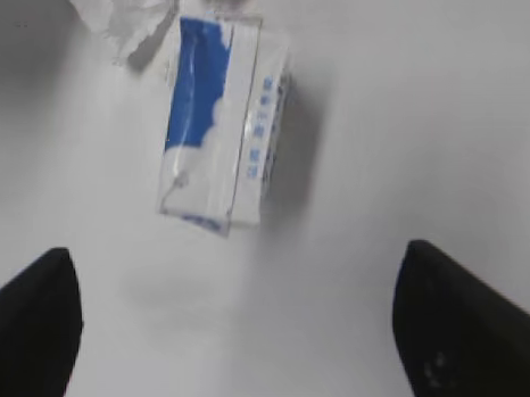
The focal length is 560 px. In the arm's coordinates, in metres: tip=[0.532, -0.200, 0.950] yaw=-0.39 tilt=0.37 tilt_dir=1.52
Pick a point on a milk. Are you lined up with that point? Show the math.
Milk: pixel (221, 127)
Spot straight below the gripper: (273, 199)
Error right in the picture: about -0.013 m
Error up in the picture: about 0.036 m
Picture right, in the arm's axes = (cos(yaw), sin(yaw)) = (cos(-0.39), sin(-0.39)) = (0.925, -0.380)
Picture up, in the arm's axes = (-sin(yaw), cos(yaw)) = (0.380, 0.925)
Move = error right * picture right + error up * picture up = -0.013 * (0.925, -0.380) + 0.036 * (0.380, 0.925) = (0.002, 0.038) m
New position = tip + move = (0.532, -0.200) + (0.002, 0.038) = (0.534, -0.162) m
Distance to move = sqrt(0.002^2 + 0.038^2) = 0.038 m
Lined up (within 0.02 m)? 0.038 >= 0.02, so no
